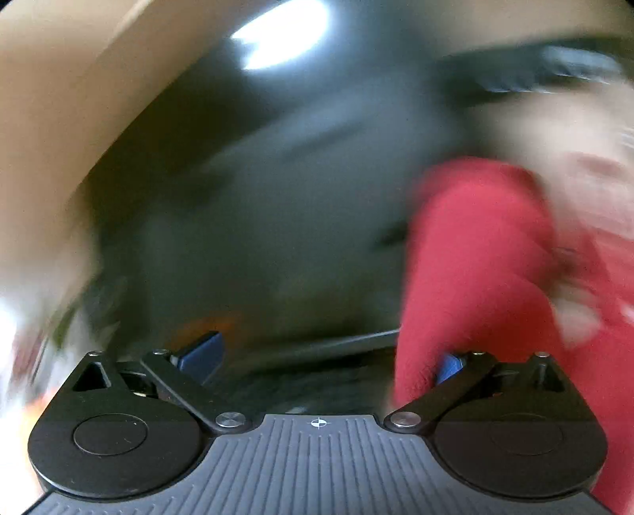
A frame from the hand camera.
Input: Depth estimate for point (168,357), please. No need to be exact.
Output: ~9cm
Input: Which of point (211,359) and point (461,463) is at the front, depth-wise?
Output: point (461,463)
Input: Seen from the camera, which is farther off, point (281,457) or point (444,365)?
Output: point (444,365)
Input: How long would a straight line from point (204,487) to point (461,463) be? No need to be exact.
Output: ~5cm
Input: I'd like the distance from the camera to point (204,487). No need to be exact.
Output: ~4cm
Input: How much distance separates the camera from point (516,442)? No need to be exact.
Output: ~4cm
